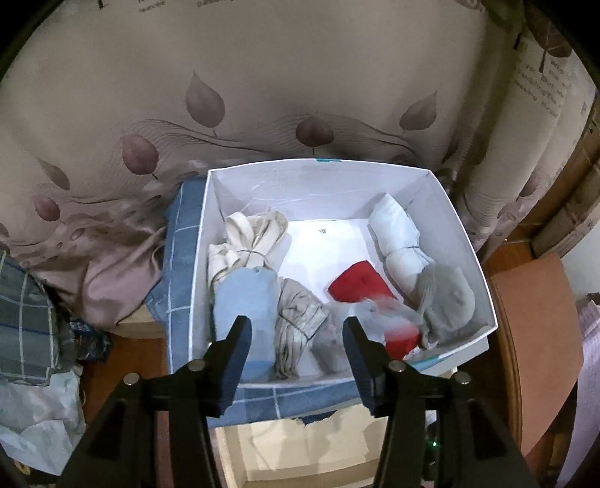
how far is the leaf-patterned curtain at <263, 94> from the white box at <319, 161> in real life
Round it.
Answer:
Roughly 11cm.
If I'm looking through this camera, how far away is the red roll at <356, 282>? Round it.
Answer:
Around 26cm.
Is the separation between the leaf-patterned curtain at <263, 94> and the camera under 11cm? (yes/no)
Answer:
No.
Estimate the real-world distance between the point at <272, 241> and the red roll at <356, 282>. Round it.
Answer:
Around 11cm, point to point.
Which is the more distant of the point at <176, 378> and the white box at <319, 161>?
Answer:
The white box at <319, 161> is the more distant one.
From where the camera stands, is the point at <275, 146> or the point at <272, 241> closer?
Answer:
The point at <272, 241> is nearer the lens.
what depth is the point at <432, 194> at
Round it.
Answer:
Somewhere near 27cm.
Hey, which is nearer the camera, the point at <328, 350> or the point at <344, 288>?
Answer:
The point at <328, 350> is closer.
